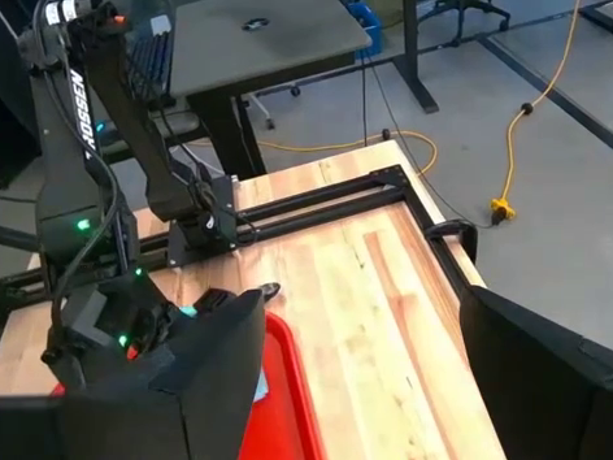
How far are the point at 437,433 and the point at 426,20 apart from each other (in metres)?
3.537

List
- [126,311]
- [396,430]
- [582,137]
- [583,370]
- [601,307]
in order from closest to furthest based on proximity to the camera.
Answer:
[583,370], [126,311], [396,430], [601,307], [582,137]

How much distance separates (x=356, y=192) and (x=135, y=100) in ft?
1.347

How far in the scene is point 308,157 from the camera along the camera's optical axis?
7.843 feet

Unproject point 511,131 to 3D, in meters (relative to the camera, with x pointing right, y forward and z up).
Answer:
(1.104, 2.225, 0.529)

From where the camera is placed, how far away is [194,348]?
2.83 inches

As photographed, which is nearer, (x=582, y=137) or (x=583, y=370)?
(x=583, y=370)

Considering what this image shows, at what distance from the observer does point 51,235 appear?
370mm

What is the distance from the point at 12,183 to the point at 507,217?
2899 millimetres

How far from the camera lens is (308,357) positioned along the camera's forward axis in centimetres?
57.9

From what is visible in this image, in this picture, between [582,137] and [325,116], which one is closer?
[582,137]

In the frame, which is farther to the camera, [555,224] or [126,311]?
[555,224]

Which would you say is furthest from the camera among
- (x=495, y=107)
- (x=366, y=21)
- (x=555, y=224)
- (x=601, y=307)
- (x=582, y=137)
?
(x=366, y=21)

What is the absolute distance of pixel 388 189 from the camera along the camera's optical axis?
2.502 feet

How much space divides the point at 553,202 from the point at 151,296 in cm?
190.0

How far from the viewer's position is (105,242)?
1.248ft

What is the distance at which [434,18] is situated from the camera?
3.352 metres

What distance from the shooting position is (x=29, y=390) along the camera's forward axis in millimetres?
628

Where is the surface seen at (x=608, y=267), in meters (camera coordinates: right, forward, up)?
(1.157, 1.560, -0.142)

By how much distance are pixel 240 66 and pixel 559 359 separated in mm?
988

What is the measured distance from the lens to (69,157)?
386 mm

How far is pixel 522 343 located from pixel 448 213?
1935mm

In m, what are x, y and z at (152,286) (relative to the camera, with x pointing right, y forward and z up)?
(-0.155, 0.428, -0.057)
